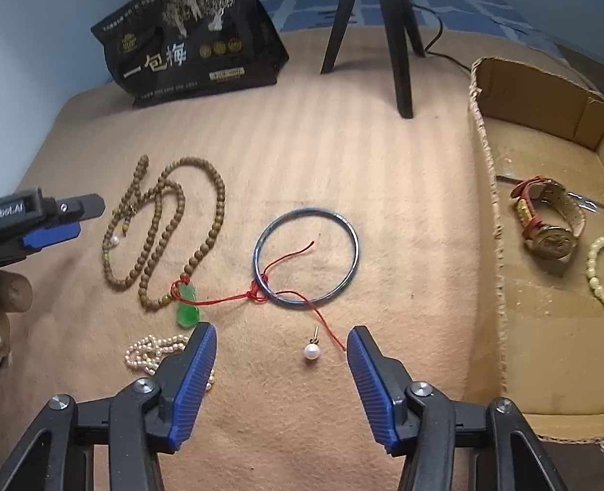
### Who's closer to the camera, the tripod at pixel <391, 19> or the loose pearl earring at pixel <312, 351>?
Between the tripod at pixel <391, 19> and the loose pearl earring at pixel <312, 351>, the lens is nearest to the loose pearl earring.

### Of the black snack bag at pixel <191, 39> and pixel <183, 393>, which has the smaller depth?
Of the black snack bag at pixel <191, 39> and pixel <183, 393>, the one in front from the camera's view is pixel <183, 393>.

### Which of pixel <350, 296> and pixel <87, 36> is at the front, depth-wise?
Of pixel <350, 296> and pixel <87, 36>, the one in front from the camera's view is pixel <350, 296>.

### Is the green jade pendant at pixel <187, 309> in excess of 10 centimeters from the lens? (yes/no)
Yes

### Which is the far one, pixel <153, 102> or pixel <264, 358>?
Of pixel <153, 102> and pixel <264, 358>, the one farther from the camera is pixel <153, 102>.

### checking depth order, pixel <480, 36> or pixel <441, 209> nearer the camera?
Between pixel <480, 36> and pixel <441, 209>, the one closer to the camera is pixel <441, 209>.

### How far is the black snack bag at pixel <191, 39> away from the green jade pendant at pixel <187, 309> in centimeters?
The direct distance between the black snack bag at pixel <191, 39> and the green jade pendant at pixel <187, 309> works out to 30.8 centimeters.

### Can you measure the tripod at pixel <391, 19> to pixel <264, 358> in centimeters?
As the crow flies, the tripod at pixel <391, 19> to pixel <264, 358> is 28.6 centimeters.

